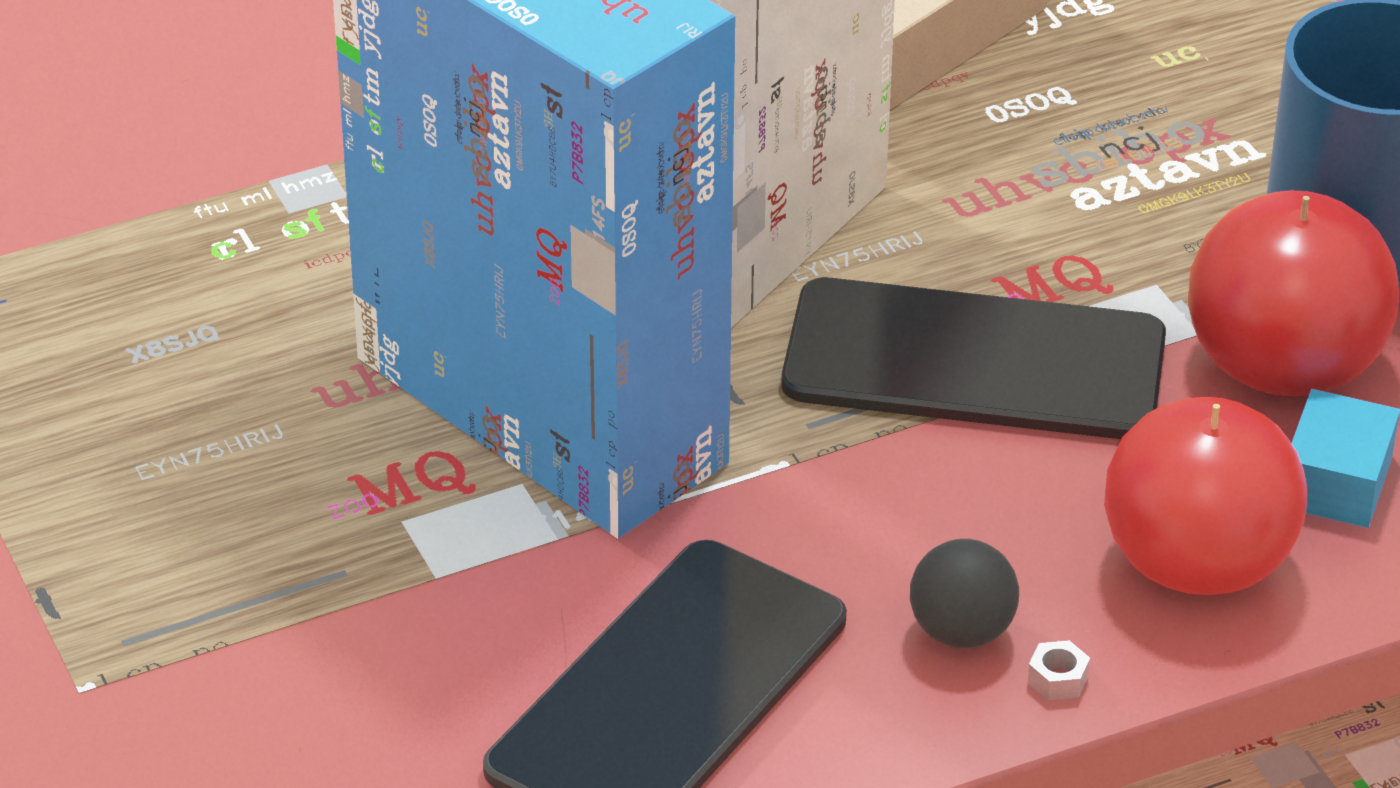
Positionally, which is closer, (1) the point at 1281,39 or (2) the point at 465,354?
(2) the point at 465,354

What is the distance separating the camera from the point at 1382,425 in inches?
59.22

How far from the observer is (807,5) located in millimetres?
1524

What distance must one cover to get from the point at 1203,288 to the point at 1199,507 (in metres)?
0.130

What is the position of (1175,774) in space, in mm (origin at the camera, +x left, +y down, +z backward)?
(-271, 217, -2264)

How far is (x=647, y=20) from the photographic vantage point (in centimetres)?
137.7

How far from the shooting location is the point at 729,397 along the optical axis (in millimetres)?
1498

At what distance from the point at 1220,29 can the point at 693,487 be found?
37.4 cm

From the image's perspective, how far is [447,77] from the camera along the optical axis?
1420 mm

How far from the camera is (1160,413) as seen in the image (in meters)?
1.452

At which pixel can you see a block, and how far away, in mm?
[1345,455], 1491 mm

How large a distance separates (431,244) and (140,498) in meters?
0.148

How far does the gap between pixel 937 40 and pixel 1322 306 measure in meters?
0.258

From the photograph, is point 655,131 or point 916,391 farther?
point 916,391

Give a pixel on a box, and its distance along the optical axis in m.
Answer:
(549, 231), 1.420 m

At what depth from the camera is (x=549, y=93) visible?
4.520 ft

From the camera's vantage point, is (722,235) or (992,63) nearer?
(722,235)

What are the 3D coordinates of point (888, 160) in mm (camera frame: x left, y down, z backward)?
(-79, -98, -1662)

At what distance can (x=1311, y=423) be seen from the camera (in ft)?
4.937
